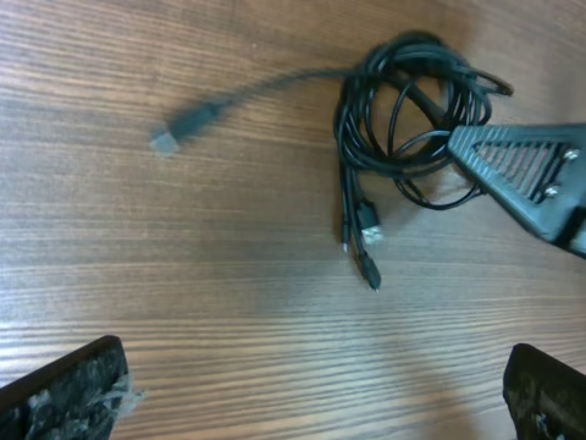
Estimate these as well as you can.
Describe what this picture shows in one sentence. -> A bundle of dark cables with USB-type connectors lies on a wooden surface beside a grey ridged object, with two dark gripper fingers at the bottom edge.
From the camera's point of view, how much farther is the point at (394,367) than the point at (111,264)? -> 0.115 m
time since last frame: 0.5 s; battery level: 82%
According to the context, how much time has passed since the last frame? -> 0.5 s has passed since the last frame.
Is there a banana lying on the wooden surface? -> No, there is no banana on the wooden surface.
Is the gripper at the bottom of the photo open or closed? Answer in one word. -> Open
